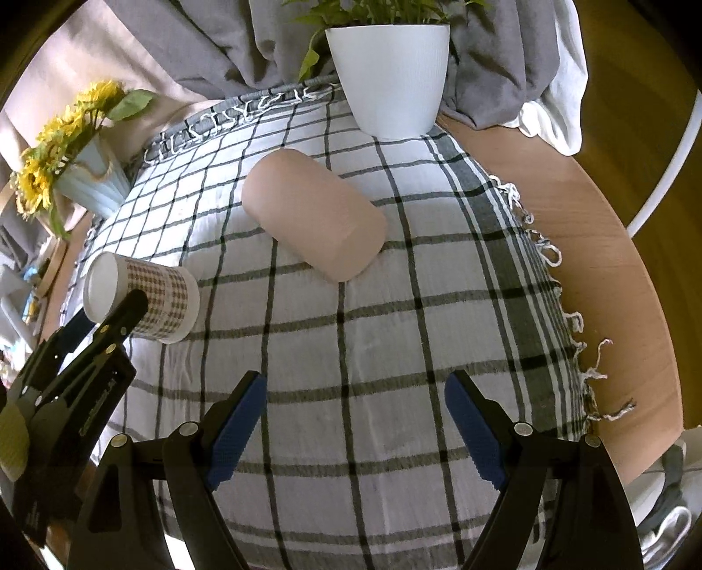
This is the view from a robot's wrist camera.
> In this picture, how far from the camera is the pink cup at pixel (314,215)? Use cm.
16.7 cm
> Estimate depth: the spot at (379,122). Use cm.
27.2 cm
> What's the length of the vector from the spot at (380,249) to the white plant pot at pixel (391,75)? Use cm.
19.2 cm
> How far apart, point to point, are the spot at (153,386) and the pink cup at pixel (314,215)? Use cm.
20.9 cm
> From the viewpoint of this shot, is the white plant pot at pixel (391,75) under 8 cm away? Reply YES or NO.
NO
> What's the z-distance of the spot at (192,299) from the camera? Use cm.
20.7 cm
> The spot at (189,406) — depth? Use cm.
17.8 cm
